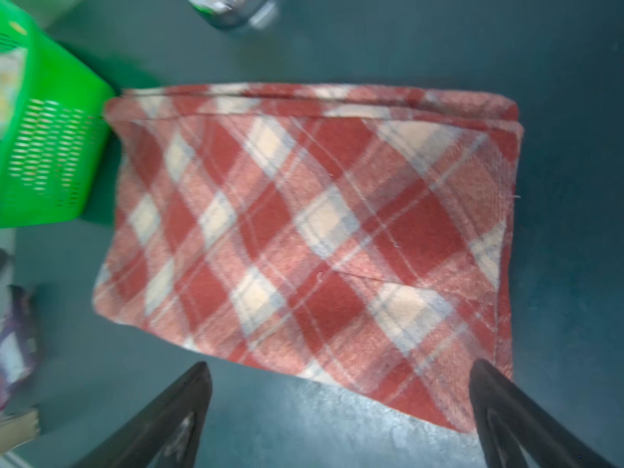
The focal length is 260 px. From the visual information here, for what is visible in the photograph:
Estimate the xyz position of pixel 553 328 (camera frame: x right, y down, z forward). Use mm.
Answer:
(144, 53, 146)

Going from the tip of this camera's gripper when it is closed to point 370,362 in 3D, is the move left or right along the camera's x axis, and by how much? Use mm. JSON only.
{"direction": "right", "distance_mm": 33}

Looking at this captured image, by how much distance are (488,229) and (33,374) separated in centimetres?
69.2

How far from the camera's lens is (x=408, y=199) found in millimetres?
178

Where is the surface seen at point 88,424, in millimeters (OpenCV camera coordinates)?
(-305, 244, 387)

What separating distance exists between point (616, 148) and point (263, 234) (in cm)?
24.0

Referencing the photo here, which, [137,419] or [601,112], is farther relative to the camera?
[601,112]

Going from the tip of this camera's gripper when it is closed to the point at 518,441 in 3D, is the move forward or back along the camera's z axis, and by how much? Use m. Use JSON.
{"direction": "back", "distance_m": 0.027}

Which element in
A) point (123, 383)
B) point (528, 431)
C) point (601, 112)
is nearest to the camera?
point (528, 431)

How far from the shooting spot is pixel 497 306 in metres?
0.156

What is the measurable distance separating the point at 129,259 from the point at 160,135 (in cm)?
13.8

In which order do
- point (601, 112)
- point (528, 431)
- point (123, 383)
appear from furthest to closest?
point (123, 383)
point (601, 112)
point (528, 431)

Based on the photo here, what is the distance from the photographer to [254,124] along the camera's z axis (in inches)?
9.38

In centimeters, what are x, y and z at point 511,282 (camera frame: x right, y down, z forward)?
(12.7, 2.8, 15.7)

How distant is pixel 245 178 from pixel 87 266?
1.084 feet

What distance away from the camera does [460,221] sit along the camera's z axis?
162mm

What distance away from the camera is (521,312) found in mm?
154

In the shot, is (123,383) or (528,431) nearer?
(528,431)

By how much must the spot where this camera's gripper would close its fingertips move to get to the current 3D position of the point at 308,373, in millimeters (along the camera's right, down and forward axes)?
(-9, 46, 100)

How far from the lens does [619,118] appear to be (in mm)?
135

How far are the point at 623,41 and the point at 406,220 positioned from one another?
153 mm

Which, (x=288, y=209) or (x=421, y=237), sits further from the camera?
(x=288, y=209)

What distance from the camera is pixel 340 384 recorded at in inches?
7.31

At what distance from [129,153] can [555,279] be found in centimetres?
43.0

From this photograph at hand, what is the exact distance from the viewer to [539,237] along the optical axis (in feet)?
0.496

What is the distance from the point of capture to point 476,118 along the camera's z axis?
0.161m

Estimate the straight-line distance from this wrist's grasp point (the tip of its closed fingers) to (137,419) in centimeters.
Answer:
5.8
